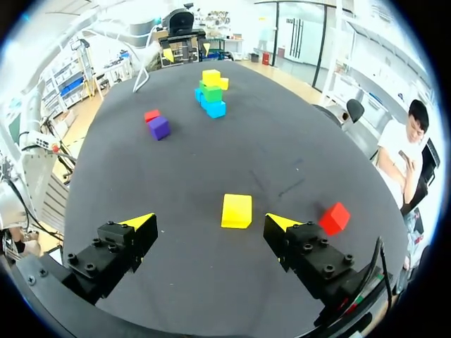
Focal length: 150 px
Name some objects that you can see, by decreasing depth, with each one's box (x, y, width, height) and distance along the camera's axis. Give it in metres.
- yellow cube: [219, 77, 10, 13], 0.397 m
- blue cube: [205, 101, 21, 17], 0.296 m
- green cube: [202, 86, 20, 17], 0.283 m
- yellow cube: [202, 70, 19, 17], 0.276 m
- red cube: [144, 110, 17, 13], 0.270 m
- purple cube: [147, 116, 24, 24], 0.250 m
- yellow cube: [221, 194, 31, 35], 0.148 m
- yellow cube: [266, 213, 38, 19], 0.080 m

